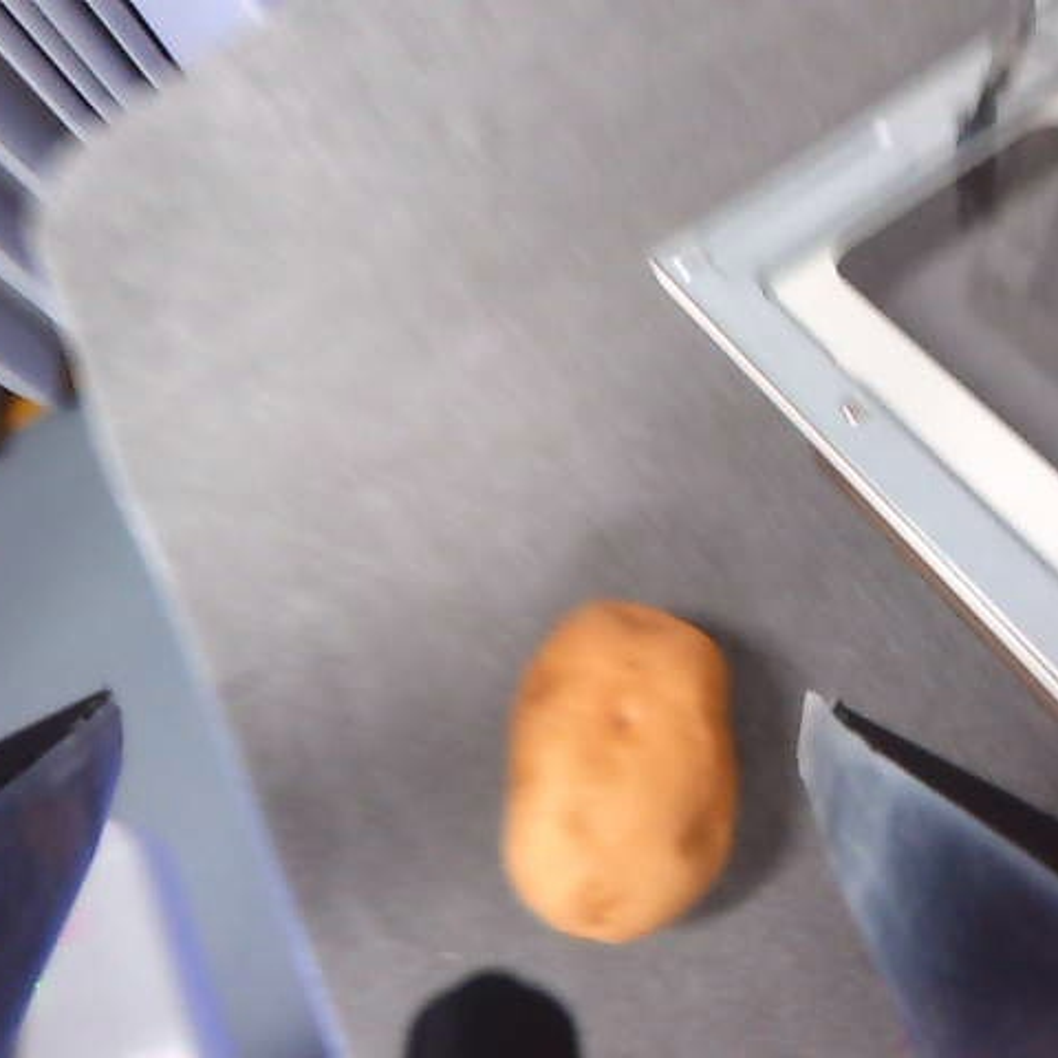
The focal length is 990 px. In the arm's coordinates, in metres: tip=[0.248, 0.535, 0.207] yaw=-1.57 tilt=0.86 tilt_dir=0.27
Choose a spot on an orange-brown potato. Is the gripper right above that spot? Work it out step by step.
Orange-brown potato: pixel (622, 765)
Where the gripper would land: (631, 856)
Error right in the picture ≈ 0.000 m
Error up in the picture ≈ 0.021 m
Picture right, in the arm's axes = (cos(yaw), sin(yaw)) = (cos(-1.57), sin(-1.57)) = (0.001, -1.000)
Picture up, in the arm's axes = (-sin(yaw), cos(yaw)) = (1.000, 0.001)
Move = error right × picture right + error up × picture up = 0.000 × (0.001, -1.000) + 0.021 × (1.000, 0.001) = (0.021, 0.000) m
New position = tip + move = (0.248, 0.535) + (0.021, 0.000) = (0.269, 0.535) m
Length of the move = √(0.021² + 0.000²) = 0.021 m
Lined up (within 0.02 m)? 0.021 ≥ 0.02, so no
